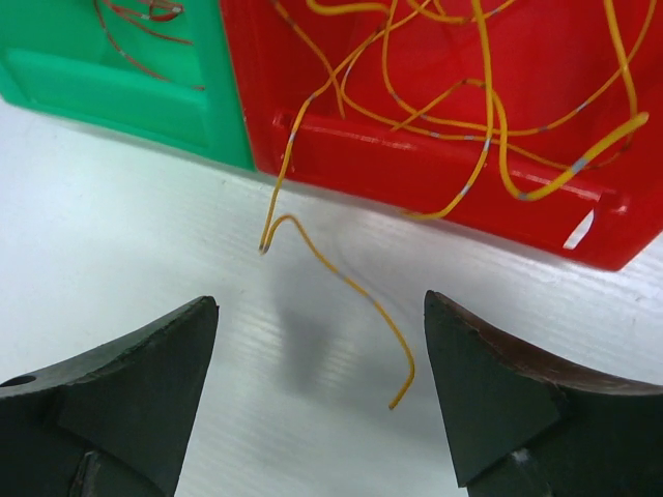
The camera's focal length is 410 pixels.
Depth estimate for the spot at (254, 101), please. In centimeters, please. 12.3 centimeters
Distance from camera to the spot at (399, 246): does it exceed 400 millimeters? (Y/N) N
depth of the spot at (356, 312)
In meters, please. 0.172 meters
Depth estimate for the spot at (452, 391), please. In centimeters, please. 11.7 centimeters
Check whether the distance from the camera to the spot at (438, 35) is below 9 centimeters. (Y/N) N
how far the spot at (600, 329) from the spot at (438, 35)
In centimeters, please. 12.8 centimeters
